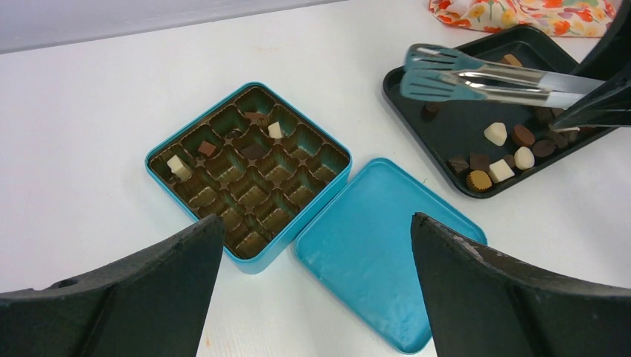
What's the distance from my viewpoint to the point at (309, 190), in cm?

41.5 cm

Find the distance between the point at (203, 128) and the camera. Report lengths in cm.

40.0 cm

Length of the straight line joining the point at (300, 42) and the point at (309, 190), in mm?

284 mm

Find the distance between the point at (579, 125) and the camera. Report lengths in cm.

33.1 cm

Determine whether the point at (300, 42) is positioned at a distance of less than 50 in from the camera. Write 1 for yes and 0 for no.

1

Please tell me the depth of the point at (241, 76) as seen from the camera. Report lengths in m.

0.507 m

